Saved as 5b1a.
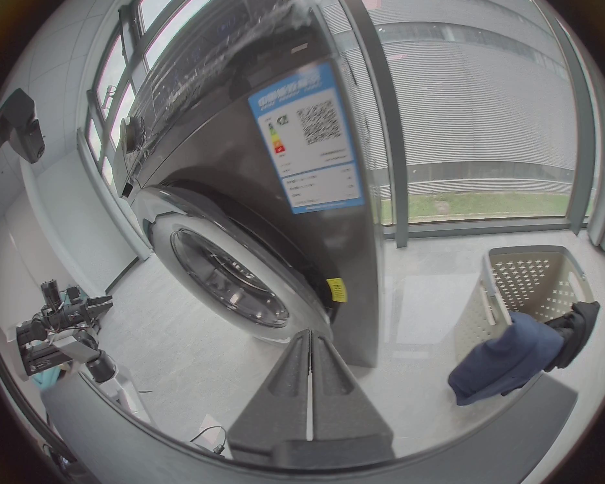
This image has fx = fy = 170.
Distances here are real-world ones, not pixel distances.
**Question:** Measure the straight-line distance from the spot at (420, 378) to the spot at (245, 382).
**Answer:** 65.6 cm

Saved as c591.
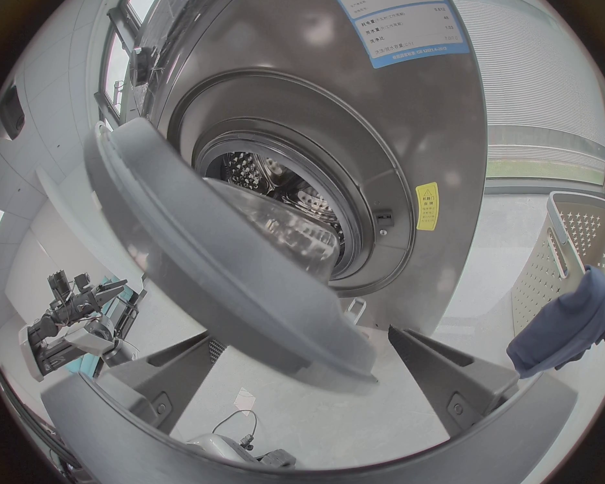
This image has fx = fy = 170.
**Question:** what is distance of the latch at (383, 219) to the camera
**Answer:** 17.6 cm

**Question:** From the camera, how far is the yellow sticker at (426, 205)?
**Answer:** 13.2 cm

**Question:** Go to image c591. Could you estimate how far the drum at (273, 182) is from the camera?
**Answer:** 61.3 cm

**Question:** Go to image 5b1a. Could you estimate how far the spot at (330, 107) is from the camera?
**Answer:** 9.4 cm

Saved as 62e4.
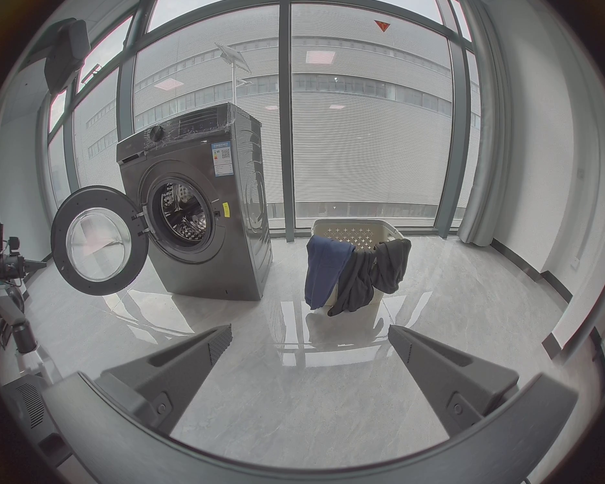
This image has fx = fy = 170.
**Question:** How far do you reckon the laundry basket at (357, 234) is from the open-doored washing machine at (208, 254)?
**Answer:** 71.1 cm

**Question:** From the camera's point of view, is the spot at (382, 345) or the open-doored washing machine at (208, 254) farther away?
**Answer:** the open-doored washing machine at (208, 254)

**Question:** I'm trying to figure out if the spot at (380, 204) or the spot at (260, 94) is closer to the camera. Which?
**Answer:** the spot at (260, 94)

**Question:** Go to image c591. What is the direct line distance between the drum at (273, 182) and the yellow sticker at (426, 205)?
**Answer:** 56.5 cm

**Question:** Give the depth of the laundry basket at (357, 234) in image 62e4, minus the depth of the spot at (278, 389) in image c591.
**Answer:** 35.7 cm

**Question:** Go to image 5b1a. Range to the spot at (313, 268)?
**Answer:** 20.6 cm

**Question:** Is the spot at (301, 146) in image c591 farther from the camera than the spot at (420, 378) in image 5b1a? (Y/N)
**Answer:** N

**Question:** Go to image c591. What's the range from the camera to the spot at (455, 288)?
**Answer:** 19.3 cm

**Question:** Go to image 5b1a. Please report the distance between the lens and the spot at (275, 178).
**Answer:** 14.5 cm

